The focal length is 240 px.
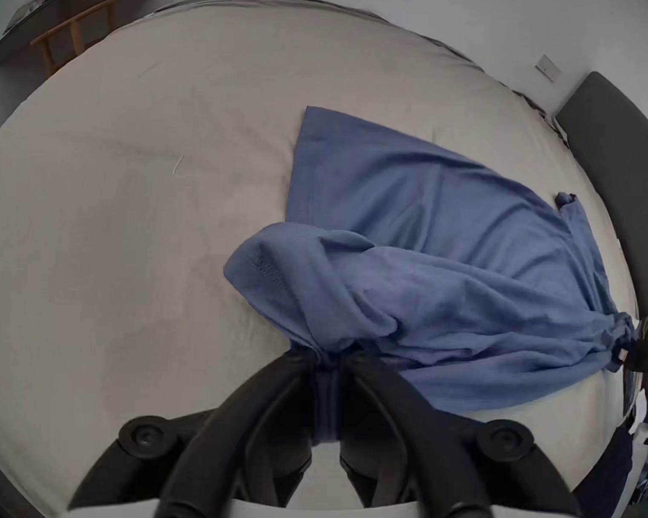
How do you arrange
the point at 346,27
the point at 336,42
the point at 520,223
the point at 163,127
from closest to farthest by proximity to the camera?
the point at 163,127
the point at 520,223
the point at 336,42
the point at 346,27

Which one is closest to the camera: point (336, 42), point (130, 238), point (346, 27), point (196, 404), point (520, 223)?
point (196, 404)

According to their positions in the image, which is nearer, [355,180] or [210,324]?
[210,324]

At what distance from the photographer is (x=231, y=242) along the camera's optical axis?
16.7 cm

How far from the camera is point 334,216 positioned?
19.2 centimetres

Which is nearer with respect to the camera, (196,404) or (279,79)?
(196,404)

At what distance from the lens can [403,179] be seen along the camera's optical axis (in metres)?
0.223

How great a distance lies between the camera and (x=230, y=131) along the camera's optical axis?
20.8 cm

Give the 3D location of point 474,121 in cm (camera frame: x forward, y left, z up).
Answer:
(37.2, -30.7, 27.2)

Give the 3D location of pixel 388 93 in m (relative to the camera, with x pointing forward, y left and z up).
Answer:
(0.317, -0.104, 0.263)

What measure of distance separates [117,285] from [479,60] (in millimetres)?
1450

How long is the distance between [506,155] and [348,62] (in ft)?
1.157

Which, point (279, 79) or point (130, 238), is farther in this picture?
point (279, 79)

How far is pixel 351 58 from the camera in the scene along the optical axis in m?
0.355

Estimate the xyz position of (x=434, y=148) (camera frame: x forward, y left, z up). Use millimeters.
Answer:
(256, -136, 134)

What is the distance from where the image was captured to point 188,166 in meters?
0.182

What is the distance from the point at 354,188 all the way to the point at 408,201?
0.178 ft

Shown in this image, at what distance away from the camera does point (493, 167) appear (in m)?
0.310

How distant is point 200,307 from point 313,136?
7.48 inches

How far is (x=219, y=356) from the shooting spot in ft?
0.451

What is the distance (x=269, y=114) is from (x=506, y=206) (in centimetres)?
31.4

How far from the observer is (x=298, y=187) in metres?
0.197

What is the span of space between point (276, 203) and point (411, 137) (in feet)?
0.629
